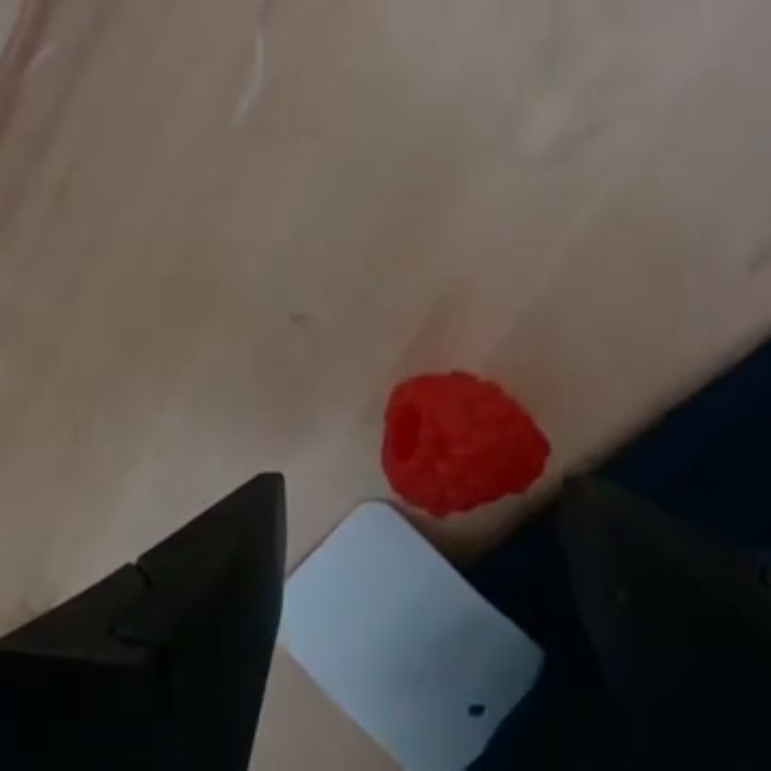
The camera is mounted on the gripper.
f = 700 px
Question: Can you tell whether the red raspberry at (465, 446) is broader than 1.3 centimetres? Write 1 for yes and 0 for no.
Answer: 1

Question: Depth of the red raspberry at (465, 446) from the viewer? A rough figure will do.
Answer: About 12 centimetres

